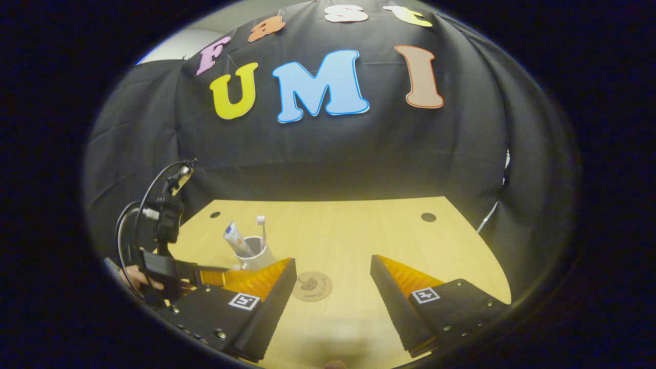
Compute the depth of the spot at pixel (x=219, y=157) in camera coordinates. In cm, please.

The spot at pixel (x=219, y=157) sits 69.2 centimetres from the camera.

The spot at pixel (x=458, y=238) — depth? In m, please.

The range from the camera to the spot at pixel (x=458, y=238) is 0.331 metres.

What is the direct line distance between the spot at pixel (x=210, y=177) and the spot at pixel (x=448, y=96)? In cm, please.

A straight line from the spot at pixel (x=210, y=177) to the spot at pixel (x=448, y=96) would be 118.8 centimetres long.

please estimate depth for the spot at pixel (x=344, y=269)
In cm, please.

Looking through the camera, the spot at pixel (x=344, y=269) is about 31.8 centimetres away.

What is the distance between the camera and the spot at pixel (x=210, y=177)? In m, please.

The distance between the lens and the spot at pixel (x=210, y=177) is 0.755 metres.

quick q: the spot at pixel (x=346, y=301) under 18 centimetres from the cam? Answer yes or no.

no

